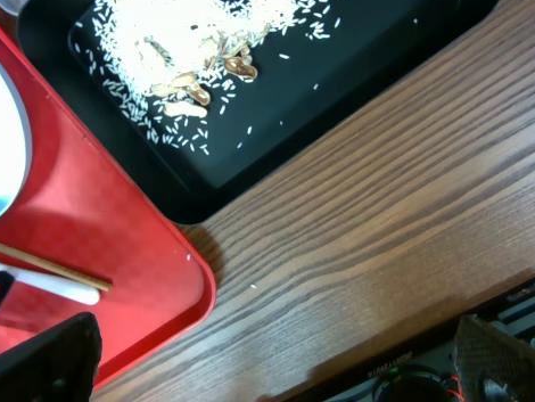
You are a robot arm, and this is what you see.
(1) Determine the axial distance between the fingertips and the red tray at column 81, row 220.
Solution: That'd be 22.1 centimetres.
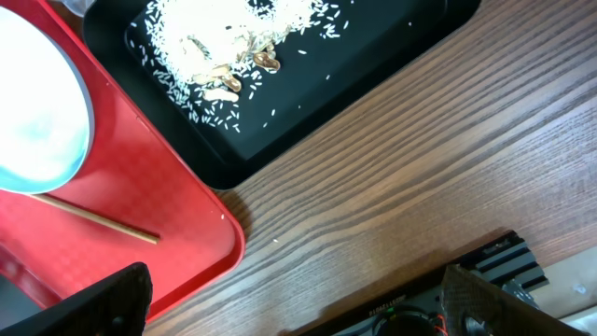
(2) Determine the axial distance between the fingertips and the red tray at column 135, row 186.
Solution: That'd be 22.0 centimetres.
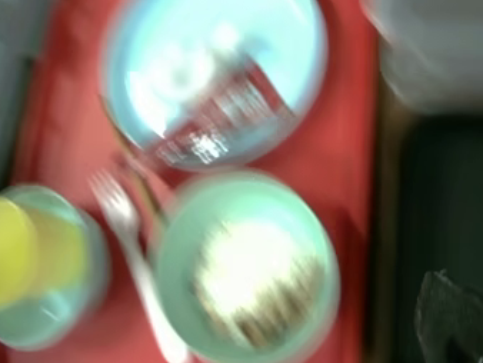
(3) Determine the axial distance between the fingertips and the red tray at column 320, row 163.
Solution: That'd be 22.1 centimetres.
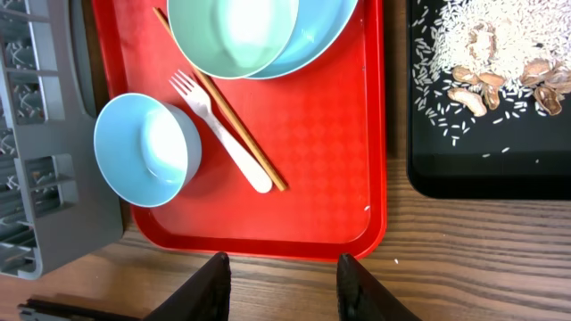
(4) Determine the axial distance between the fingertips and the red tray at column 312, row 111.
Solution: That'd be 20.9 centimetres.
